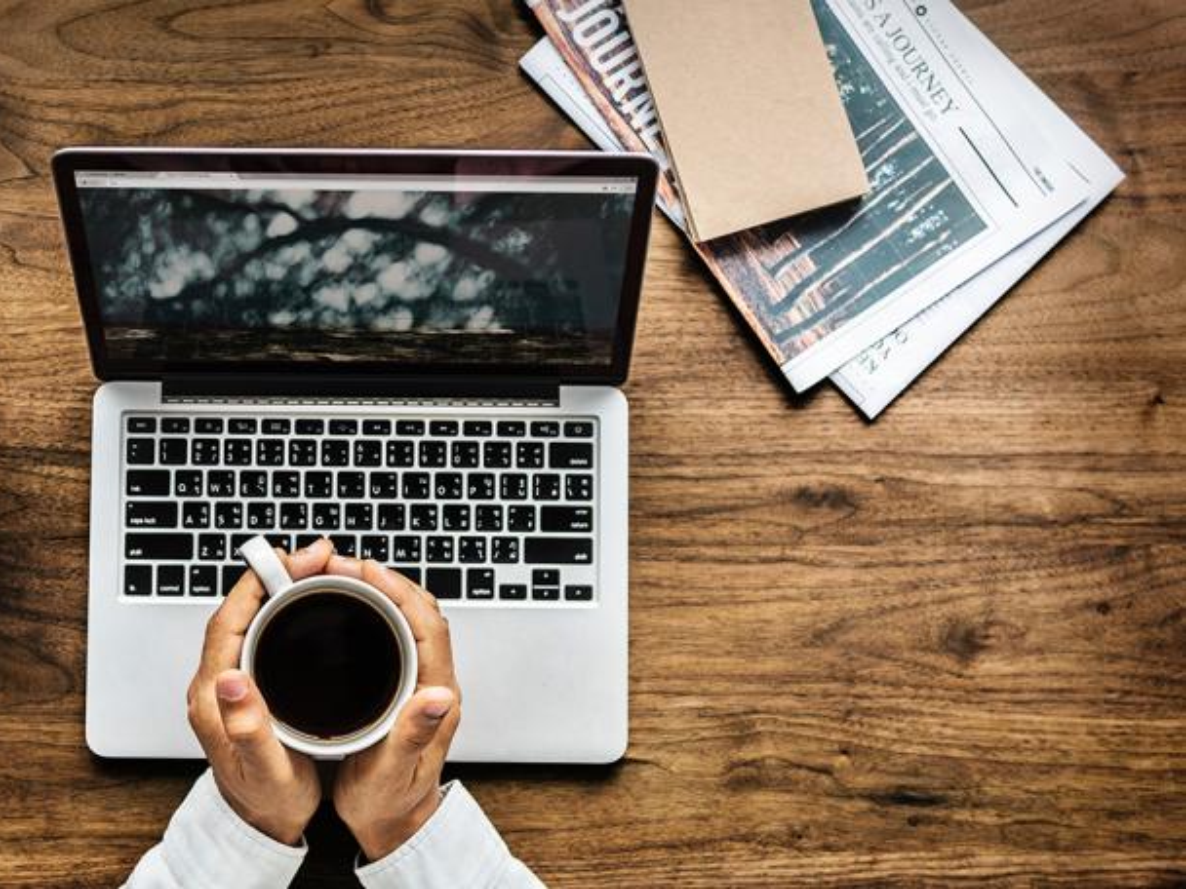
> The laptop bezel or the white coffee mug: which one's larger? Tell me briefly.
That would be the laptop bezel.
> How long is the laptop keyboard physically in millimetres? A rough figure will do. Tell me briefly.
It measures roughly 266 mm.
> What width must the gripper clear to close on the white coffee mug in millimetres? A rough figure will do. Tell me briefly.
I'd estimate 83 mm.
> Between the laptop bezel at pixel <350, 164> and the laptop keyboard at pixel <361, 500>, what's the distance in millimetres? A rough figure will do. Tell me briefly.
approx 201 mm
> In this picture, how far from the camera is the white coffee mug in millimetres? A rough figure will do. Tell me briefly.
Close to 981 mm.
